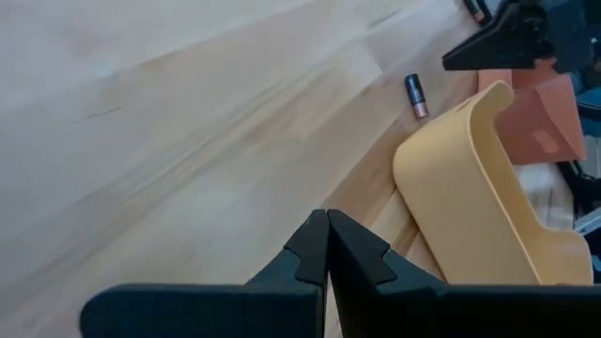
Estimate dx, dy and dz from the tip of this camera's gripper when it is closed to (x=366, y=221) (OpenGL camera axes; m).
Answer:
(0.040, -0.020, -0.130)

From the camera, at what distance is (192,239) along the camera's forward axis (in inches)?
6.24

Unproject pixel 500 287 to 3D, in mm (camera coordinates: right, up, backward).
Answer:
(24, -14, -36)

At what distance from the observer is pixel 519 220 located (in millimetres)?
321

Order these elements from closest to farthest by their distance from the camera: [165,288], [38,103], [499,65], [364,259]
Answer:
[165,288] < [364,259] < [38,103] < [499,65]

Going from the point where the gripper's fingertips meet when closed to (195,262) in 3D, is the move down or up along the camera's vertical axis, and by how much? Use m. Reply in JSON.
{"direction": "down", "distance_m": 0.028}

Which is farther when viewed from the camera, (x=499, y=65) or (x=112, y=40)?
(x=499, y=65)

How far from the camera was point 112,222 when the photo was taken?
5.49 inches

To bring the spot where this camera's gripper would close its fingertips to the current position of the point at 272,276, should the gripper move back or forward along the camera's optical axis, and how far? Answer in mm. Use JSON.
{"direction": "back", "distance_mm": 50}

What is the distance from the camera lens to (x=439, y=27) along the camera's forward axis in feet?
1.416

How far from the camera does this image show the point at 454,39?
1.486 feet

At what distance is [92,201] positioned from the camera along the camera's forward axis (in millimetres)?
137

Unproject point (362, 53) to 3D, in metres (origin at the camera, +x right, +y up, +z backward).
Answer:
(0.058, 0.115, -0.296)

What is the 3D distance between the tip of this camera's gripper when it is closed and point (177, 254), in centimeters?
8.8

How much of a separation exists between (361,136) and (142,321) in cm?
24.2

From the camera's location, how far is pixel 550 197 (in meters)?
0.528

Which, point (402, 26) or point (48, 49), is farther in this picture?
point (402, 26)

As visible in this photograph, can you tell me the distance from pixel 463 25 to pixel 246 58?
0.444m

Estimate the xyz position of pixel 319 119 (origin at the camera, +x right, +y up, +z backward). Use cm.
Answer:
(1.3, 4.1, -23.7)

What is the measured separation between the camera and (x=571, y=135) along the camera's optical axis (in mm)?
415

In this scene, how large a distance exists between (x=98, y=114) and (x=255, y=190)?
9.1cm

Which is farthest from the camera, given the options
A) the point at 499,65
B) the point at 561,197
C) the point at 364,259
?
the point at 561,197

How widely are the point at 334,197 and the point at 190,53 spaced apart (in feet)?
0.447

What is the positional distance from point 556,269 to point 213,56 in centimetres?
36.9

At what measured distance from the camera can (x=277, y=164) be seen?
0.203 m

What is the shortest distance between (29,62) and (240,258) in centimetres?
13.7

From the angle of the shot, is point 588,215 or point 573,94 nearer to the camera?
point 573,94
